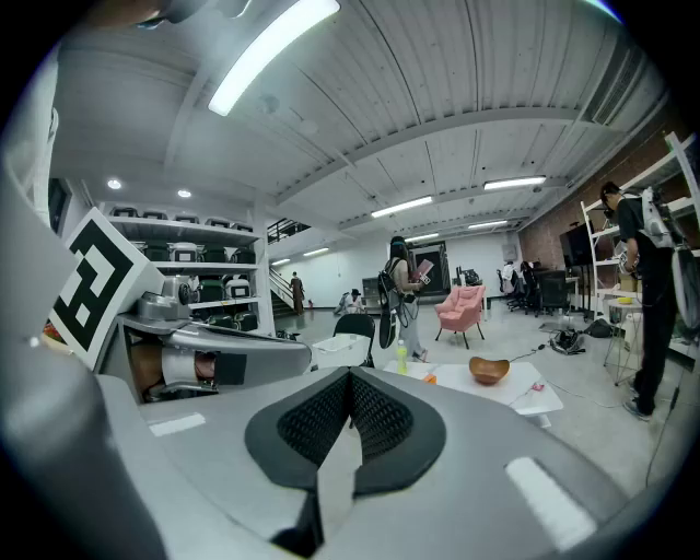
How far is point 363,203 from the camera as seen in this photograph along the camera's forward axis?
137.93 inches

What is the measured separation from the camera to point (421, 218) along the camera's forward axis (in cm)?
452.8

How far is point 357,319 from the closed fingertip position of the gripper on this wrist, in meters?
1.371

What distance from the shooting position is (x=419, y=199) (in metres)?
2.634

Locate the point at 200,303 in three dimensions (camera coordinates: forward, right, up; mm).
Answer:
(1364, -1543, -187)

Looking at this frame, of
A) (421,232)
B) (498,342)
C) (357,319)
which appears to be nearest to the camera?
(357,319)

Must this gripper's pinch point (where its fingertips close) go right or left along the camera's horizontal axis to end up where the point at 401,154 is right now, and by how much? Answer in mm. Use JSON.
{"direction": "right", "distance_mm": 778}

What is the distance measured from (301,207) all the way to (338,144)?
180.6 centimetres

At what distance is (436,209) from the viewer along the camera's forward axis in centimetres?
392.4

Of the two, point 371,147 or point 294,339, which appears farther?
point 294,339

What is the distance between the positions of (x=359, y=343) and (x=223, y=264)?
168.3 centimetres

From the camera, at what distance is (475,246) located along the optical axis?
5117 millimetres

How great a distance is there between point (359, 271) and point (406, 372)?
4345 mm

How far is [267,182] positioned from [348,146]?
1.444m

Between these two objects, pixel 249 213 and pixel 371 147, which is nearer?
pixel 371 147

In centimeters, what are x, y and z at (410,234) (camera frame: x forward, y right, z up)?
(534.4, 207.7, 174.1)

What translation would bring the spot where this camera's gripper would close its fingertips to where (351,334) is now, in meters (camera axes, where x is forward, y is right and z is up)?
(1.332, 0.021, -0.381)

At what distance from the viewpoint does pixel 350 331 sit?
1454 millimetres

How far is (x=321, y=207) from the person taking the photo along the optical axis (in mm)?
3478

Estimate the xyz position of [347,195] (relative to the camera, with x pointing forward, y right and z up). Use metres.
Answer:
(3.090, -0.055, 1.819)

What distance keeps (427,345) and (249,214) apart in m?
3.648

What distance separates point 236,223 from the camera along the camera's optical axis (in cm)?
192.3

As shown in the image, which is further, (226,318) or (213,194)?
(213,194)

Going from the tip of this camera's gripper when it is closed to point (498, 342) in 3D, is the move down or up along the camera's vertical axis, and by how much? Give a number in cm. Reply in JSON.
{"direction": "down", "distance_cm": 78.7}

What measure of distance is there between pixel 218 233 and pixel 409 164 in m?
2.920

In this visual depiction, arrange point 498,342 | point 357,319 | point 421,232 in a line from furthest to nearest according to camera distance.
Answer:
point 421,232, point 498,342, point 357,319

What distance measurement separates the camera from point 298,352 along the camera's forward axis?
0.405 ft
